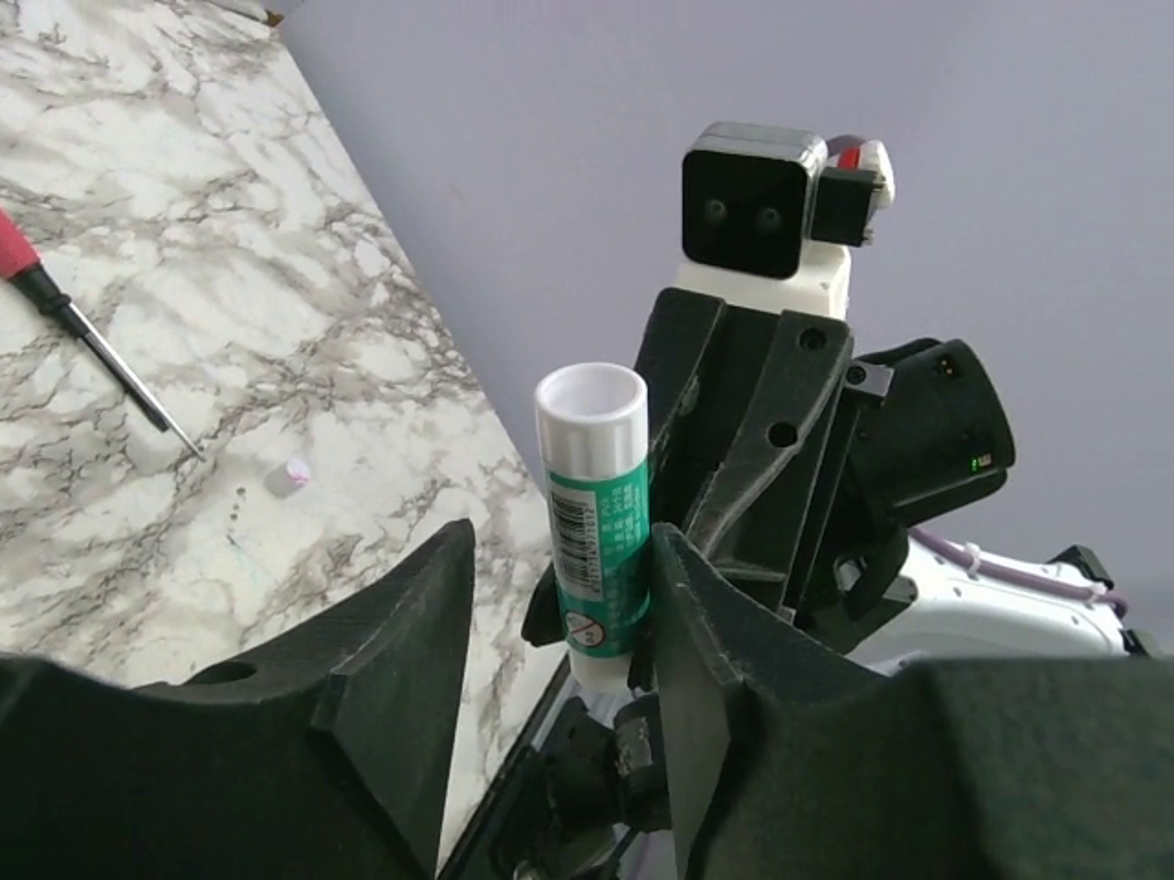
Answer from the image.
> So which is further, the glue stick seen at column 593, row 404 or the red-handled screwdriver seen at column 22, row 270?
Probably the red-handled screwdriver.
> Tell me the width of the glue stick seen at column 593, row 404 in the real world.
It's about 1.8 centimeters across.
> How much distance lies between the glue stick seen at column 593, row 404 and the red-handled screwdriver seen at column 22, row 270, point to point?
About 40.6 centimeters apart.
